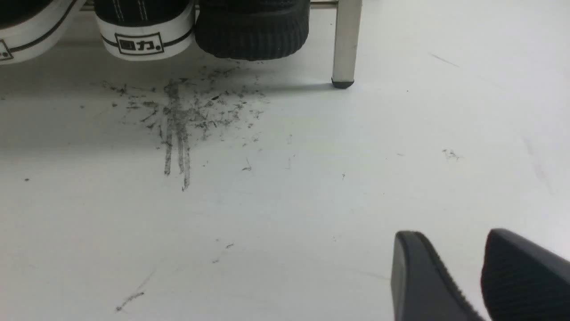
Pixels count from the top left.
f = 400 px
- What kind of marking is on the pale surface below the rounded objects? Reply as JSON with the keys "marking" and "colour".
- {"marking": "smudges and streaks", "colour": "dark grey"}
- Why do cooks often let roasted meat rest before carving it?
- Resting lets the juices settle back into the meat, so less runs out when it is cut.
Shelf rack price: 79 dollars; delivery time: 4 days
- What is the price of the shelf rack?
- The shelf rack costs 79 dollars.
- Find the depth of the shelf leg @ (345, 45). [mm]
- The distance from the camera to the shelf leg @ (345, 45) comes out to 355 millimetres.
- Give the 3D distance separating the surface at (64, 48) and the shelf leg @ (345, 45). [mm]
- The distance of the surface at (64, 48) from the shelf leg @ (345, 45) is about 307 millimetres.
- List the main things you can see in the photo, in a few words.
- Pale surface, dark smudges, metal leg, black and white rounded objects, dark gripper fingers
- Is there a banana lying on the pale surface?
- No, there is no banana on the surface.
